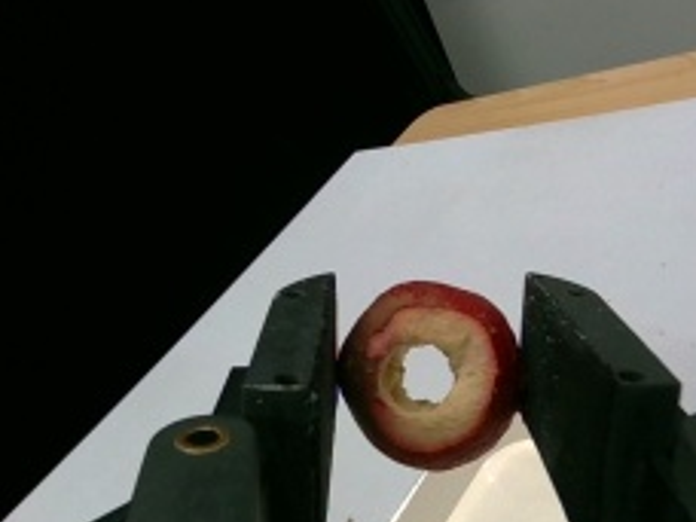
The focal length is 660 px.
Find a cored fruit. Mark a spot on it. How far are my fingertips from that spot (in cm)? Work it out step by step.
Where the fingertips would meet: at (426, 337), depth ≈ 11.2 cm
Cored fruit: at (431, 431), depth ≈ 8.2 cm
Forward = object depth − fingertip depth = 8.2 − 11.2 = -3.0 cm
Right of the fingertips ≈ -0.2 cm
Down from the fingertips ≈ 0.9 cm
Total distance = √(forward² + right² + down²) = √((-3.0)² + (-0.2)² + 0.9²) = 3.1 cm
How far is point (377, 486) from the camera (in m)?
0.29
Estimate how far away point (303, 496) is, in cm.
7.4
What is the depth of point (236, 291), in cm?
53.9
